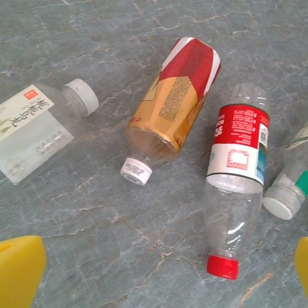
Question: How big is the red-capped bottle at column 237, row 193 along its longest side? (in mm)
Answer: roughly 223 millimeters

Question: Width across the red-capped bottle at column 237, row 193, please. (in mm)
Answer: roughly 62 millimeters

